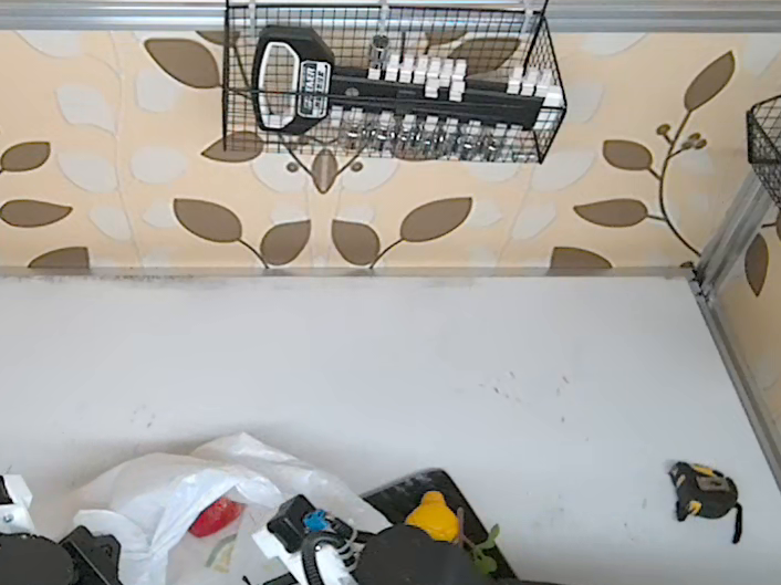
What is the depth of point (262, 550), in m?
0.625
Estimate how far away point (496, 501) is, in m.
0.983
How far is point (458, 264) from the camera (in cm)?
125.1
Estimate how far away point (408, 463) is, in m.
1.021
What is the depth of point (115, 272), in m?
1.258
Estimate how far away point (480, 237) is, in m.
1.219
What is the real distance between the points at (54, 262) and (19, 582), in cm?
82.9
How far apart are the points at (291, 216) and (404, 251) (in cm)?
18.4
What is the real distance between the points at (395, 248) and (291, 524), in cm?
72.5
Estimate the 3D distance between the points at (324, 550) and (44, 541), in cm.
20.1
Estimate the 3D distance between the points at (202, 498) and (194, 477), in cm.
2.3
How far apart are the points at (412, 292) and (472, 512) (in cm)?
38.5
